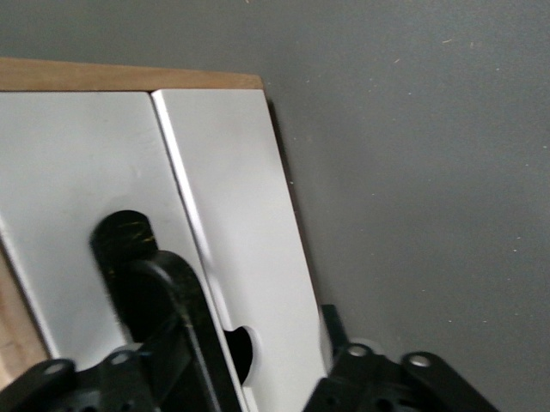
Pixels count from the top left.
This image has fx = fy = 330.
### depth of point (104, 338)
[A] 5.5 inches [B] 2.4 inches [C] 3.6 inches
[A]

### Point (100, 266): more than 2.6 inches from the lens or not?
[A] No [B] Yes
[B]

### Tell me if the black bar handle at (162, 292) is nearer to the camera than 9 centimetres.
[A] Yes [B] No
[B]

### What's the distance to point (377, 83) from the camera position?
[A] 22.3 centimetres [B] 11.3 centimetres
[A]

